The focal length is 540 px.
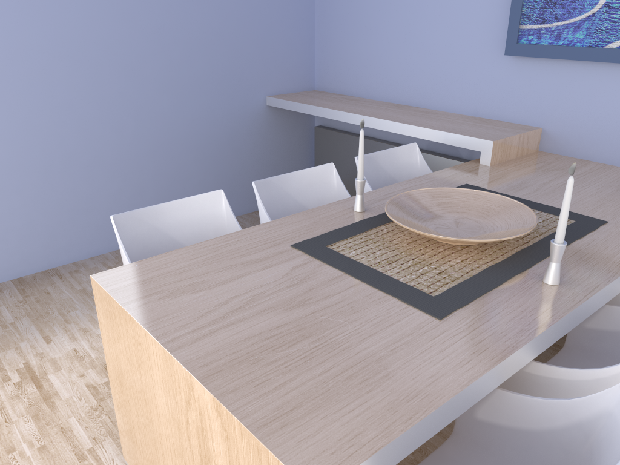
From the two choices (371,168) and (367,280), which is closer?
(367,280)

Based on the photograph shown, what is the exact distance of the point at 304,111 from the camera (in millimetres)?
3554

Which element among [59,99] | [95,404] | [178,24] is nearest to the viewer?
[95,404]

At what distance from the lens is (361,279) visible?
1.52 metres

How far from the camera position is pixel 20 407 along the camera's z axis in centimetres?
209

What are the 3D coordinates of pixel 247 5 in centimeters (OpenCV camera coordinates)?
(-41, -149, 352)

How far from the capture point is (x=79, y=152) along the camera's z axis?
122 inches

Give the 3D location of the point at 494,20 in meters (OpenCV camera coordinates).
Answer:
(0.99, -1.13, 2.87)

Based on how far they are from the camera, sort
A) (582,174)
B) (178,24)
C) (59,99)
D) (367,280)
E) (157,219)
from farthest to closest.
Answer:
(178,24)
(59,99)
(582,174)
(157,219)
(367,280)

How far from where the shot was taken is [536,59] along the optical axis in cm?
275

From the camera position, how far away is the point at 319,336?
1.27 m

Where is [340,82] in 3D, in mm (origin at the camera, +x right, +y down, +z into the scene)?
(221, -1081, 3873)

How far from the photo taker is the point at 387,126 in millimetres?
3028

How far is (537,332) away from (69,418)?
5.59 ft

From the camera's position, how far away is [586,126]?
2.65m

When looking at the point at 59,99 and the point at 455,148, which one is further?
the point at 455,148

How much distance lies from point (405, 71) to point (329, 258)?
214 centimetres

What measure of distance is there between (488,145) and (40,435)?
7.40 ft

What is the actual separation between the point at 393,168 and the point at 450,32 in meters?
0.99

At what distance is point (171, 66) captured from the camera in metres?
3.31

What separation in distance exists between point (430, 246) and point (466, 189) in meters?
0.41

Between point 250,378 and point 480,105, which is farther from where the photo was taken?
point 480,105

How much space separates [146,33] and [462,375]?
2.80 metres
